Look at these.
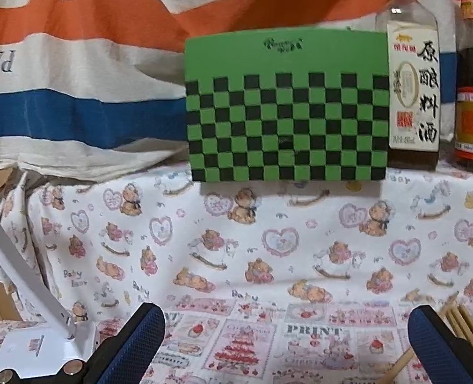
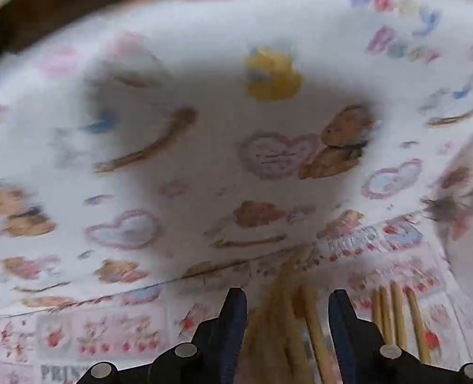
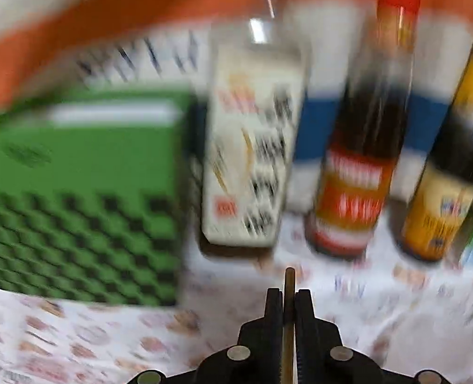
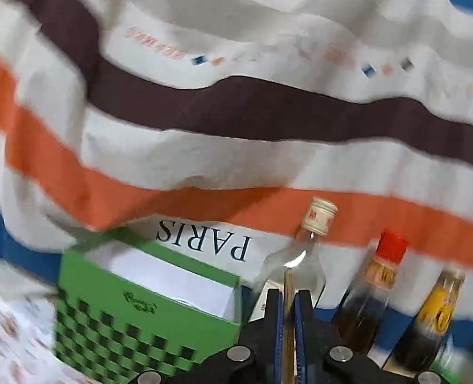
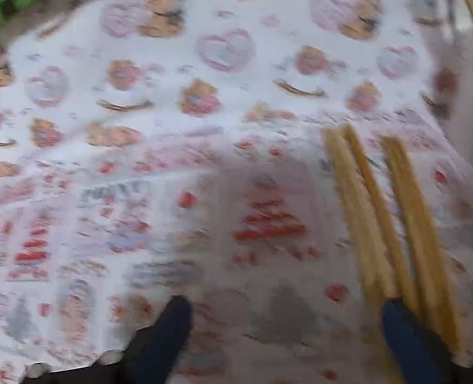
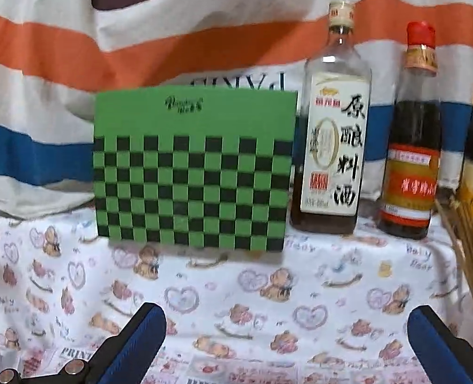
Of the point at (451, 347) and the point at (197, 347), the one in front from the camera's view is the point at (451, 347).
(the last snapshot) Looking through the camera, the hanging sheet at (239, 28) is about 11.9 inches away.
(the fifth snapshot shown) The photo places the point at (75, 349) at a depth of 5.0 inches.
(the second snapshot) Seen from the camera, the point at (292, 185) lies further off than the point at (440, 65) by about 1.7 inches.
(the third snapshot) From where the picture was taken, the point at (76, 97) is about 9.8 inches away.
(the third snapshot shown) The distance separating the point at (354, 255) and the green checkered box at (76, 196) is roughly 9.5 inches.
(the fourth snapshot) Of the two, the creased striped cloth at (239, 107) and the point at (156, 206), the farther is the point at (156, 206).
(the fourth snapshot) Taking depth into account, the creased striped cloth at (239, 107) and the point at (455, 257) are 13.0 inches apart.
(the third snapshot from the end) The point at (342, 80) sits 13.1 inches from the camera.
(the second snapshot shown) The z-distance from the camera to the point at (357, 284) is 6.0 inches.
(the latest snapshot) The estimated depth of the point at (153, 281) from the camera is 10.9 inches.
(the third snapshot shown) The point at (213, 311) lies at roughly 9.6 inches from the camera.
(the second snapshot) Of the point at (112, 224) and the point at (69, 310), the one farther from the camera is the point at (69, 310).
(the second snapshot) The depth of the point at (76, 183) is 3.5 inches.
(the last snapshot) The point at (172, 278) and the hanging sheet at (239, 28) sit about 11.3 inches from each other.
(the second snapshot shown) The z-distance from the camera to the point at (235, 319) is 3.8 inches.
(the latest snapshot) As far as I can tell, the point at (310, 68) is 10.5 inches from the camera.
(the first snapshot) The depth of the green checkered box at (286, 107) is 9.0 inches.
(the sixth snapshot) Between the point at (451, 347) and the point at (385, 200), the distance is 10.2 inches.
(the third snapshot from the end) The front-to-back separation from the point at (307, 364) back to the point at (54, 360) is 7.0 inches.
